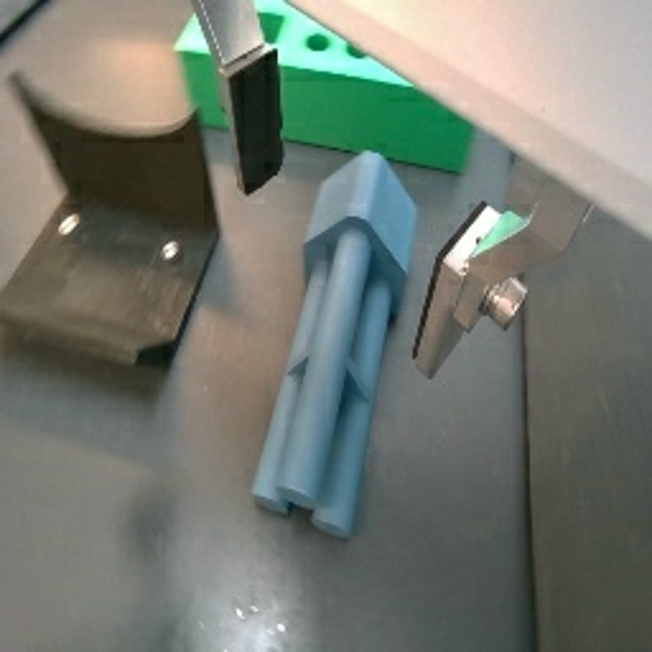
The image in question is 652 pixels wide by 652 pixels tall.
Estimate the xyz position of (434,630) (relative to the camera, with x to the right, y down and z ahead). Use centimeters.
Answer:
(5.3, 10.4, 17.9)

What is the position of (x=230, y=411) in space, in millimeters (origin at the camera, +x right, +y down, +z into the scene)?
(-50, 36, 225)

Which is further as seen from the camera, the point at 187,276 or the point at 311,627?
the point at 187,276

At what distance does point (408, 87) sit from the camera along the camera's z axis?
281mm

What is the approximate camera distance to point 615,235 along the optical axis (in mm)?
221

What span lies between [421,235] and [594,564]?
17.7 centimetres

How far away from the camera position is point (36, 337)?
0.244 metres

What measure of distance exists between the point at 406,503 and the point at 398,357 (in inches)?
2.59

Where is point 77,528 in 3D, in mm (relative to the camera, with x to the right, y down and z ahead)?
(-120, 76, 196)

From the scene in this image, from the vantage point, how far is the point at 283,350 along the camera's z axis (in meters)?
0.242

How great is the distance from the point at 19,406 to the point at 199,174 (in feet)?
0.475

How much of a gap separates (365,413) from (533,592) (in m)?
0.100

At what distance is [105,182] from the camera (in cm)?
26.9

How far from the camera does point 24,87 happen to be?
23.9cm

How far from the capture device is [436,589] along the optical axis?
0.186 meters

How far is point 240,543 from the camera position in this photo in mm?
194

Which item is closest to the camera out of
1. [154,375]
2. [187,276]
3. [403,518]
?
[403,518]

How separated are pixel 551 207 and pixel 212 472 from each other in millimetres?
181

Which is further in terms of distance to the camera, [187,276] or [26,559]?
[187,276]

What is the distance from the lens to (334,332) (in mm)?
189

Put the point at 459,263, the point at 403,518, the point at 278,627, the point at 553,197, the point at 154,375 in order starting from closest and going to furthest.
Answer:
the point at 553,197 < the point at 459,263 < the point at 278,627 < the point at 403,518 < the point at 154,375

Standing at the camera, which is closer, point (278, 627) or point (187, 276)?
point (278, 627)

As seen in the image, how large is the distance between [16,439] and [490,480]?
0.257 m
